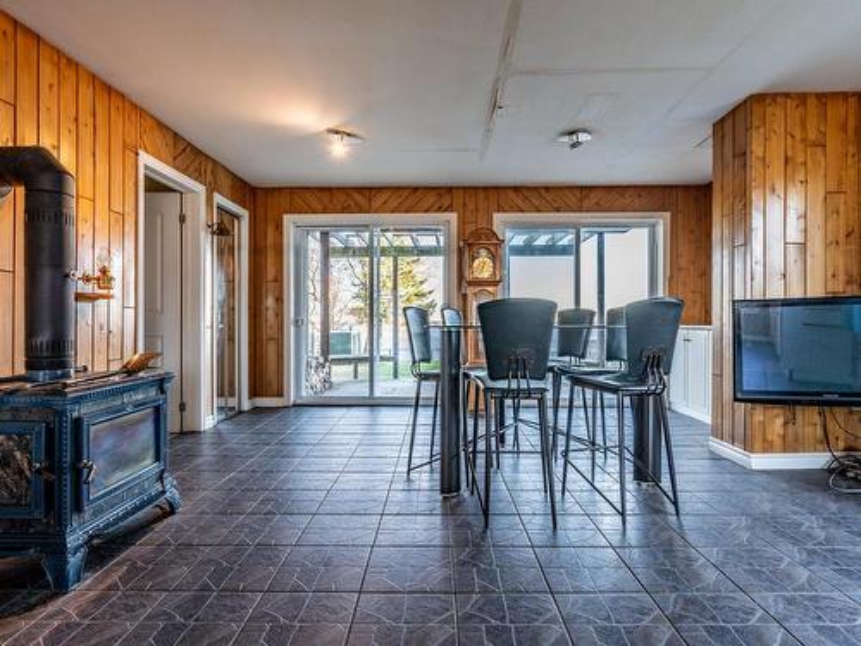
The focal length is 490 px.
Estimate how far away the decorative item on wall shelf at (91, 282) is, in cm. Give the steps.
Opposite edges: (76, 280), (114, 280)
Real size ≈ 22.5 cm
Size in the image = 114 − 76 = 38 px
Distance from the camera = focal length × real size ÷ size in the image = 490 × 22.5 ÷ 38 = 290.1 cm
